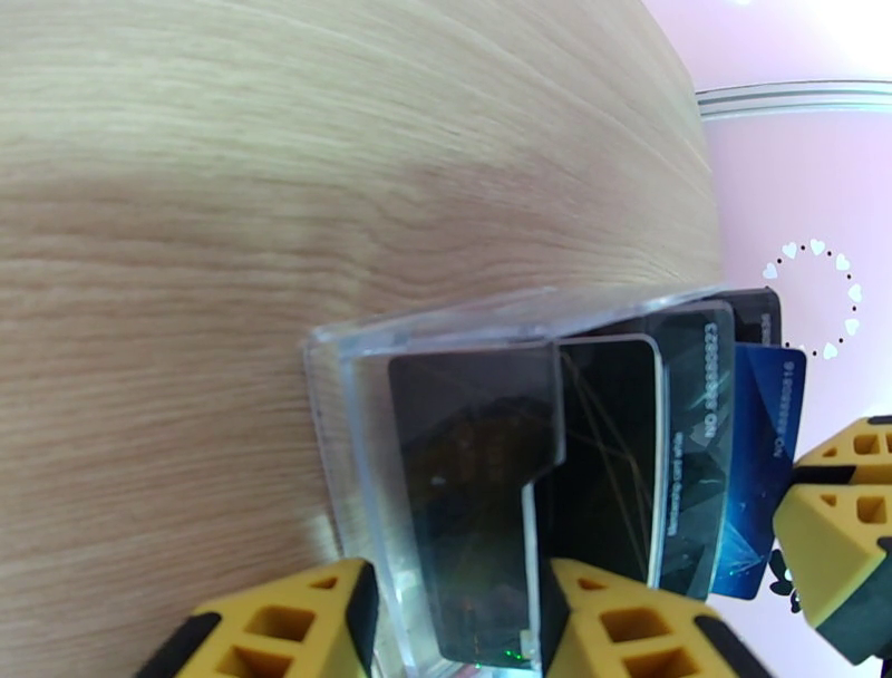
Input: Is the blue credit card seen at x=769, y=373 located right or left of the gripper in the camera view?
Output: right
Input: To bring the dark VIP card seen at x=472, y=413 to the blue credit card seen at x=769, y=373, is the motion to the right or to the left in the image?
Output: right
Input: Which vertical image direction gets the gripper out of the way of the dark VIP card seen at x=472, y=413?
Output: down
